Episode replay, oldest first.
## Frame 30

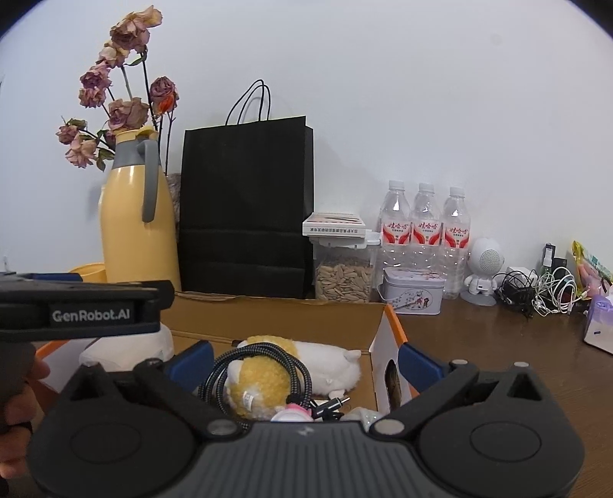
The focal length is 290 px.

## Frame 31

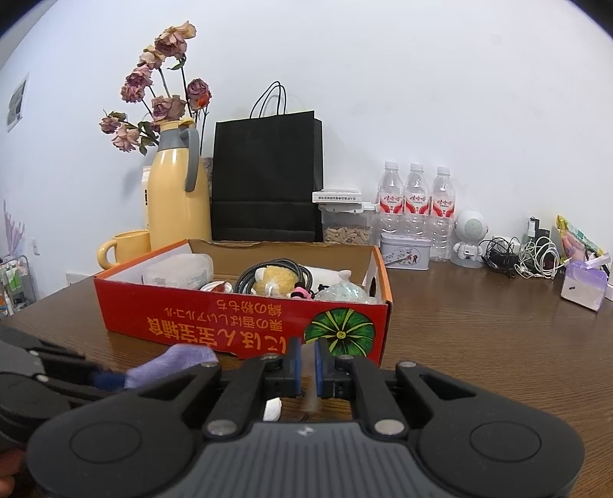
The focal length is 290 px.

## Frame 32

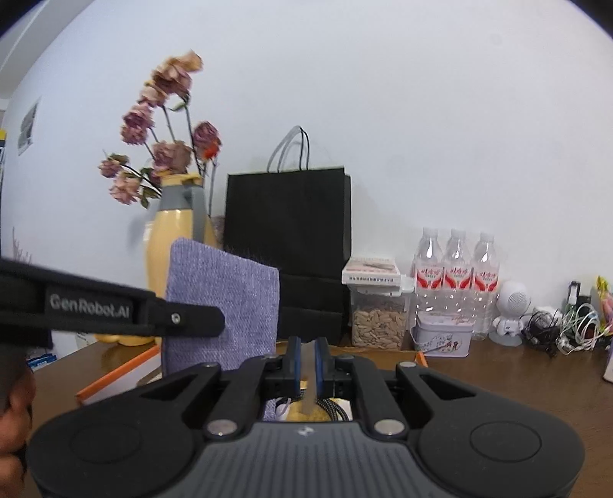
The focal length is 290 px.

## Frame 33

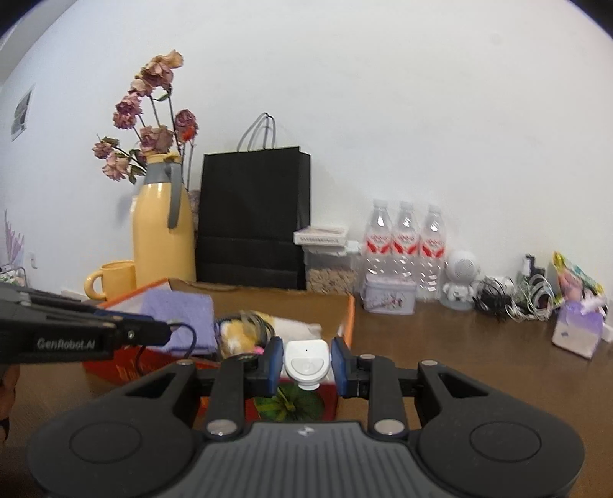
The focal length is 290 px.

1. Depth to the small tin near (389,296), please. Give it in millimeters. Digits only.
546
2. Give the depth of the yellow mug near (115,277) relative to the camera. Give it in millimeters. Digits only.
520
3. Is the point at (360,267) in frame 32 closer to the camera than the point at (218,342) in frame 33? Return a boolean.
False
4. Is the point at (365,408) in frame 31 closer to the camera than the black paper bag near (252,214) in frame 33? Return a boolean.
True
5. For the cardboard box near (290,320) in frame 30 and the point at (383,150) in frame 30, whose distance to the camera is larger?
point at (383,150) in frame 30
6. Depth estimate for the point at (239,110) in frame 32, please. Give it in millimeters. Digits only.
620
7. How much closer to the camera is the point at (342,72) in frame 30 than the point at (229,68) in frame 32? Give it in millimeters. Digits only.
119
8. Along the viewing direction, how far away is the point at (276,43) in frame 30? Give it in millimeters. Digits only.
480
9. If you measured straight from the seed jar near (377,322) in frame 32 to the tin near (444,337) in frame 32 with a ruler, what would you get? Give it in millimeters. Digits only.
126
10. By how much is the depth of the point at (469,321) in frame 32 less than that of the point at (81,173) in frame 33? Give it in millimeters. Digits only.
385
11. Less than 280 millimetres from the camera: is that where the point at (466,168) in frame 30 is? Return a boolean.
False
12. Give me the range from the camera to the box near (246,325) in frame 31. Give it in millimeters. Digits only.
244
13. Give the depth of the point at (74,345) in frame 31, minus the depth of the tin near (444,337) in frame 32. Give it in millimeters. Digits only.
-203
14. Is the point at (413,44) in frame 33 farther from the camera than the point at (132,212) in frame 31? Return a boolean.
False
